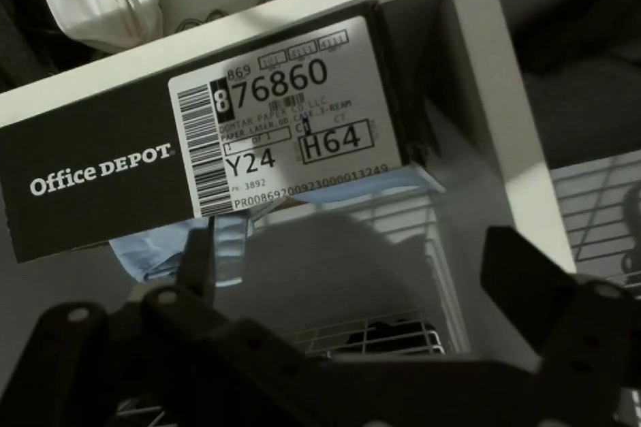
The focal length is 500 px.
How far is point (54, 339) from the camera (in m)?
0.099
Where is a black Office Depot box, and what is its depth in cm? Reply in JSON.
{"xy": [276, 119], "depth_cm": 23.7}
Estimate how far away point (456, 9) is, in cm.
22.9
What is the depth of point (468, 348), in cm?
49.7
